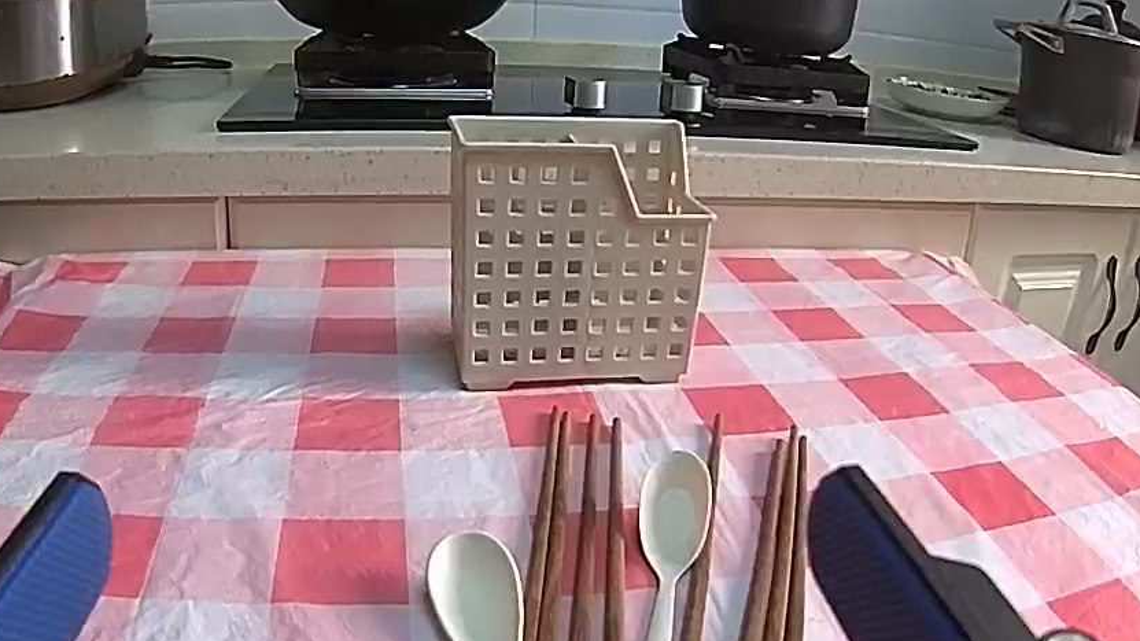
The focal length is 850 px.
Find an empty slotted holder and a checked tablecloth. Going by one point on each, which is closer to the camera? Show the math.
Empty slotted holder: pixel (571, 251), depth ~ 46.9 cm
Checked tablecloth: pixel (244, 479), depth ~ 39.8 cm
Depths: 39.8 < 46.9
Closer to the camera: checked tablecloth
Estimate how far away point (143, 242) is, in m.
0.696
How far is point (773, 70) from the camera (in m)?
0.917
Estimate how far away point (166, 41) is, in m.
1.201
